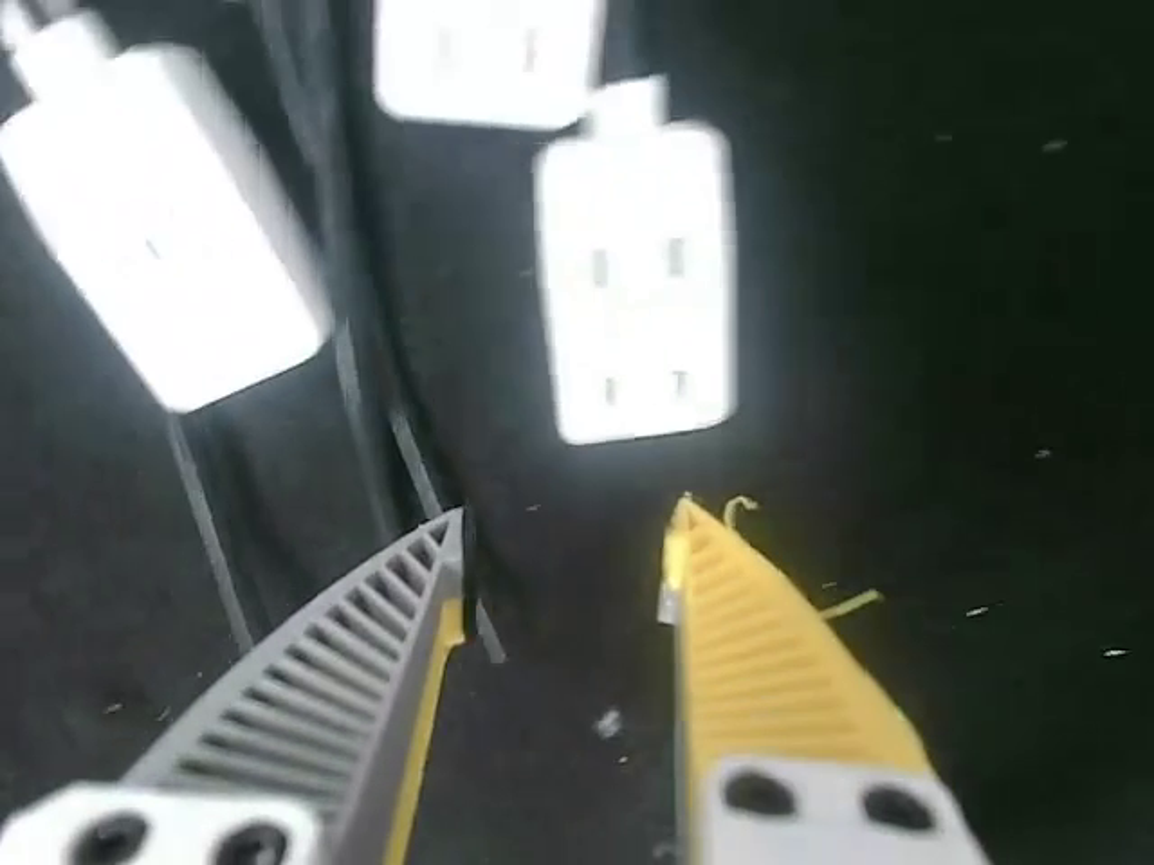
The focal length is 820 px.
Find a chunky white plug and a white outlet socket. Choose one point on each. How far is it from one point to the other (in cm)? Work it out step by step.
Chunky white plug: at (164, 236), depth ~ 12.4 cm
White outlet socket: at (641, 289), depth ~ 14.4 cm
Offset in the image plane ~ 7.4 cm
Depth offset = 14.4 - 12.4 = 2.0 cm
Distance = sqrt(offset in the image plane**2 + depth offset**2) = sqrt(7.4**2 + 2.0**2) = 7.7 cm
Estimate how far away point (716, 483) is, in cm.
16.7
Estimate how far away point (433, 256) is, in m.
0.147
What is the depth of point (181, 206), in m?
0.122
